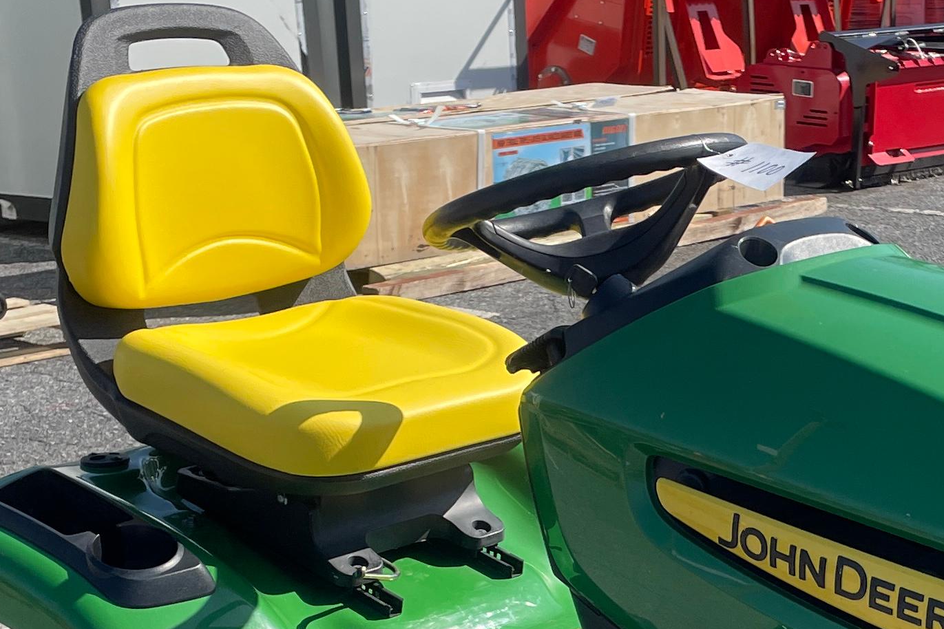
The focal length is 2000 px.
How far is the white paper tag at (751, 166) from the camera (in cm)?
216.8
